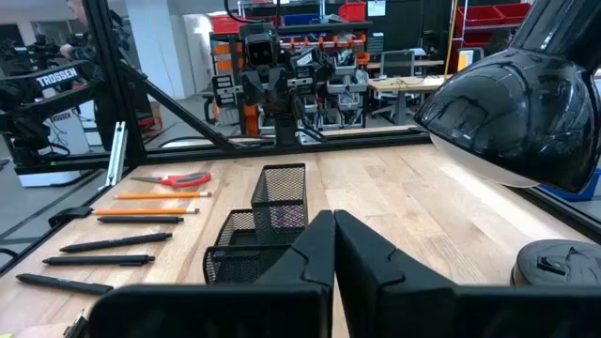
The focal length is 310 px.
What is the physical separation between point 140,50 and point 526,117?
505.9 centimetres

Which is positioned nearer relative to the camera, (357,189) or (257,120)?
(357,189)

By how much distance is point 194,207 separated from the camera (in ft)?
1.62

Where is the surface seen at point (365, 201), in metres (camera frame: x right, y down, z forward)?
(0.102, 0.050, 0.483)

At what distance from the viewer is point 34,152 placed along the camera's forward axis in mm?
671

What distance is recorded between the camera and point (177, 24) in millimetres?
4364

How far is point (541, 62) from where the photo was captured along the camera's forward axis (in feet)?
0.66

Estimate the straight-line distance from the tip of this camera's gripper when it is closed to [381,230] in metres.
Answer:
0.32

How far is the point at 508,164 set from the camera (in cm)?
19.8

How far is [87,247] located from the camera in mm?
403

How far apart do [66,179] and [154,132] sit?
1.10 metres

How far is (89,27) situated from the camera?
584 millimetres

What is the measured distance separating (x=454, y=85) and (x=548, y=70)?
57 millimetres

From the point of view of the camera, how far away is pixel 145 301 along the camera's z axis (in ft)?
0.11

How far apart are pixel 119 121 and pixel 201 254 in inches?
17.09

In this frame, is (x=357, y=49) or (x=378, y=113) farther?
(x=378, y=113)

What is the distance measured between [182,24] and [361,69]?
11.378 feet

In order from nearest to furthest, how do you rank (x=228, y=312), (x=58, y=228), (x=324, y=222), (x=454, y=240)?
(x=228, y=312)
(x=324, y=222)
(x=454, y=240)
(x=58, y=228)

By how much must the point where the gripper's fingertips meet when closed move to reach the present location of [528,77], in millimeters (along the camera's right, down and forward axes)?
(142, -81, 93)

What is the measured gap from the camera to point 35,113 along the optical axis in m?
0.66

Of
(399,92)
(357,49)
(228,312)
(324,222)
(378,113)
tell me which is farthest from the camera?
(378,113)

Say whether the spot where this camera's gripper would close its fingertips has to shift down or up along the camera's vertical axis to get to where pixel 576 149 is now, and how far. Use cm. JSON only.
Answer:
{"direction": "up", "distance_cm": 3.2}

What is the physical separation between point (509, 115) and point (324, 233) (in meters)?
0.19

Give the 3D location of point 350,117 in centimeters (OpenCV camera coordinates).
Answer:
(36.9, -39.2, 227.6)

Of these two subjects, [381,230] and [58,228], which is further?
[58,228]

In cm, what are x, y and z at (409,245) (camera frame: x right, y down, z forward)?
(13.3, 9.2, 37.1)

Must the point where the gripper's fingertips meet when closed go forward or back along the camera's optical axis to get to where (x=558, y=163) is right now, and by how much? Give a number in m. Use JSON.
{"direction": "forward", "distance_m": 0.084}
